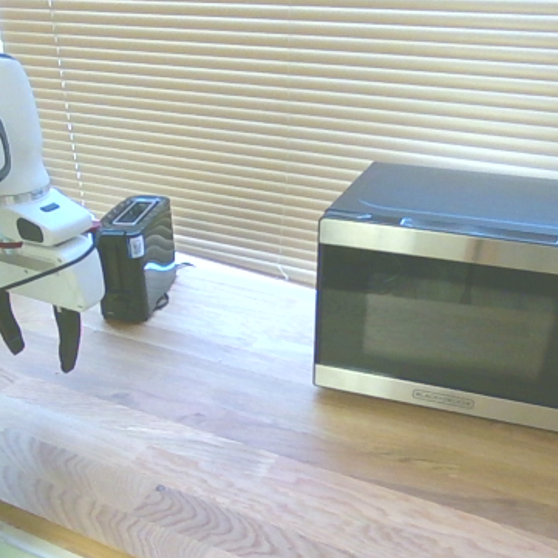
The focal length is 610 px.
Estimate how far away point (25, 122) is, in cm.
59.6
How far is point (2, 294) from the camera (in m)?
0.73
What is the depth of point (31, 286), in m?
0.68
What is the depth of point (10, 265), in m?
0.68
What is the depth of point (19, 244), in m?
0.65
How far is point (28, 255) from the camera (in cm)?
66.0
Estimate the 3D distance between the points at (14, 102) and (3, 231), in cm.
12.5
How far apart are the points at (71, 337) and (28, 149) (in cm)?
21.3
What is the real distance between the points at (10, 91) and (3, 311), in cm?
26.5
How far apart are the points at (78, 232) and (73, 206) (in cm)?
3.7
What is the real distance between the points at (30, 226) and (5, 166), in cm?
6.4
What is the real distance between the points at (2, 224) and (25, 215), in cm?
2.7
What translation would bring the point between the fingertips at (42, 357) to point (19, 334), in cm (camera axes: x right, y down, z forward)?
-3.2, -2.9, 0.9
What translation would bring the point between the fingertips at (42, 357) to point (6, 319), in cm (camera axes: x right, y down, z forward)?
-3.7, -4.7, -1.5
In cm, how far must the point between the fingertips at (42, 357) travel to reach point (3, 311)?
7.1
